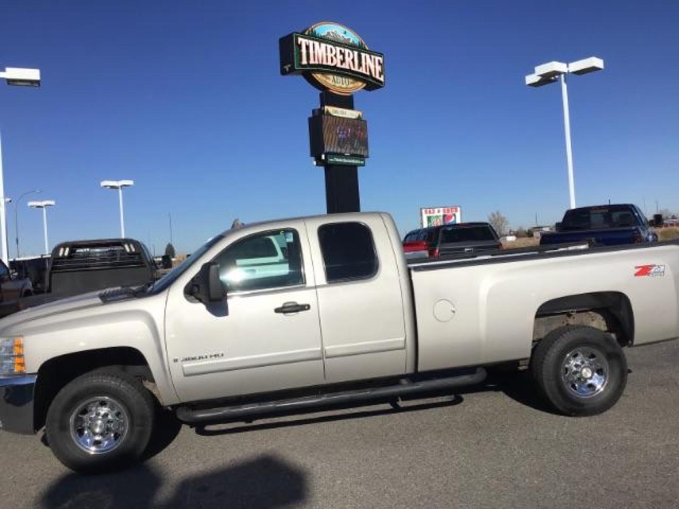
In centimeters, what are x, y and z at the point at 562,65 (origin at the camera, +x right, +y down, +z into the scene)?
(962, -817, 2514)

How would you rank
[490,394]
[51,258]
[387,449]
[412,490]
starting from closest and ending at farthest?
[412,490], [387,449], [490,394], [51,258]

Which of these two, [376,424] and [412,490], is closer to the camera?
[412,490]

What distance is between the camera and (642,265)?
540cm

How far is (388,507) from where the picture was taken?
3793 mm

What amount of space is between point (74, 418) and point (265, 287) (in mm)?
1841

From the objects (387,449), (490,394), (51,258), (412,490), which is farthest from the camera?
(51,258)

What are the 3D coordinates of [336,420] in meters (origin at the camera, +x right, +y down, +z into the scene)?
(-0.03, 1.58, 5.54)

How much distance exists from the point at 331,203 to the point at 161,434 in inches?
655

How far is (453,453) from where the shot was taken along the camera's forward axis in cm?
461

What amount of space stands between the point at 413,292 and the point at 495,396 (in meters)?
1.84

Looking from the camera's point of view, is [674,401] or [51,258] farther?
[51,258]

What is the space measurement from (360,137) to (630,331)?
17.8 m

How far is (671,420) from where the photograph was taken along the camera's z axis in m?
5.07

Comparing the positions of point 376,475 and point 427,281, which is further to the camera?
point 427,281

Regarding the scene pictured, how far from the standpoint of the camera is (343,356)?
16.1 feet

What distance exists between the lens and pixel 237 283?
4895mm

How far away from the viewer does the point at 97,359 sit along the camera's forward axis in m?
4.98

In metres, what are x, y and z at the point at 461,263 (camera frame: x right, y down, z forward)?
(1.12, 0.08, 5.33)

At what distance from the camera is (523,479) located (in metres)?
4.08

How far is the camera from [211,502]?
4.04m

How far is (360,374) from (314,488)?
114 centimetres

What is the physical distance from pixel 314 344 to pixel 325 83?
60.0ft
